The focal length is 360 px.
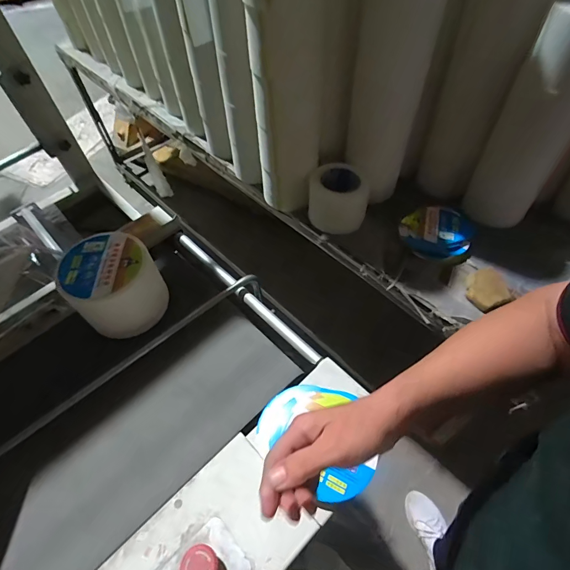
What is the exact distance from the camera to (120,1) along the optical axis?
0.96 metres

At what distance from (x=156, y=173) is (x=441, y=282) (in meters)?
1.20

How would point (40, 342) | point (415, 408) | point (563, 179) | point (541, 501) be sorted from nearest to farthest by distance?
point (541, 501) < point (415, 408) < point (40, 342) < point (563, 179)

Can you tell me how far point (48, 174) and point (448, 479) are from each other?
2343 millimetres

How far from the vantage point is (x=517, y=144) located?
0.82 metres

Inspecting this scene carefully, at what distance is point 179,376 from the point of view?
506mm

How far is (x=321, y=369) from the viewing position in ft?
1.64

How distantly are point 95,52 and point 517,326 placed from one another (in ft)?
5.12

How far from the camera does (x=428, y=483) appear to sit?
3.476ft

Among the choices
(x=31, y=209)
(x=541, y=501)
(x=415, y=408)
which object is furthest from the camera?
(x=31, y=209)

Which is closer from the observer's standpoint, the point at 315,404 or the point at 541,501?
the point at 541,501

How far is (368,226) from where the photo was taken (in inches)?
31.66

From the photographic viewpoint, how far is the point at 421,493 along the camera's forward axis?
1.03 m

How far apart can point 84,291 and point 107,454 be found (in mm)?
208

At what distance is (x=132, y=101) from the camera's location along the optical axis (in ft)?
3.89

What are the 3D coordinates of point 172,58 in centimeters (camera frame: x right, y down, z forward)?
(-27.7, -55.8, 88.6)

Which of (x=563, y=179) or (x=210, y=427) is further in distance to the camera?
(x=563, y=179)

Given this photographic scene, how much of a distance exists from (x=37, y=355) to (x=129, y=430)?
0.27 meters

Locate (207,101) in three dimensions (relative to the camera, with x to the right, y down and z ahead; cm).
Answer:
(-18.8, -44.4, 87.5)

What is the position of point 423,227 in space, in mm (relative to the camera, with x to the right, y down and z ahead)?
(295, -123, 769)

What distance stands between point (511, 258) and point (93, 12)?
137.1 cm

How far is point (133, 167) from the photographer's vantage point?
1.95m

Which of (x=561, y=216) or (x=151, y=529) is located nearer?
(x=151, y=529)
